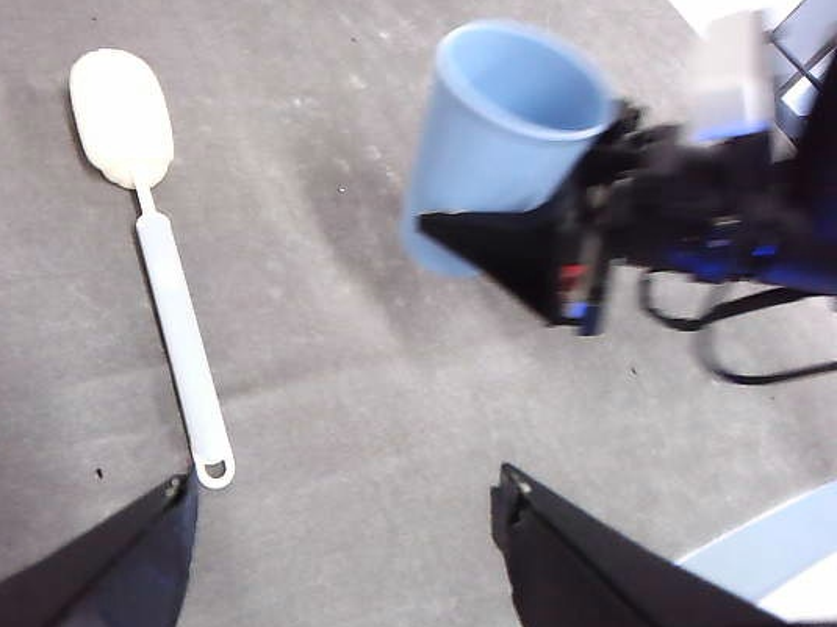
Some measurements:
Question: do i go right to grab the handle?
Answer: No.

Question: would 200 mm of forward travel leave the gripper short of the cup
Answer: Yes.

Question: How far left/right must the TCP travel to sit in line with the cup (mm)?
Answer: Right 94 mm.

Question: Along the gripper's pointing direction, would the handle lie beyond a 390 mm advance?
Answer: No.

Question: How far is the cup from the tool's pointing line, up or down, in the wrist camera image (mm)?
Answer: Up 60 mm.

